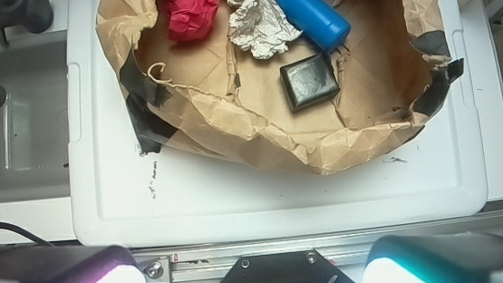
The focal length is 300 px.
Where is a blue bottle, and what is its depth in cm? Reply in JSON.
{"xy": [302, 6], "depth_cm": 27.8}
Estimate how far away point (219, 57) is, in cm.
30.0
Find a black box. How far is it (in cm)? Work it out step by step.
Position in the image: (309, 81)
Endpoints: (284, 91), (333, 73)
Apparent size = √((333 - 284)² + (91 - 73)²) = 52 px
Real size ≈ 4.9 cm
Depth = focal length × real size / apparent size = 300 × 4.9 / 52 = 28.3 cm
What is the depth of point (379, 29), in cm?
29.5
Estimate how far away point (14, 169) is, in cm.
31.6
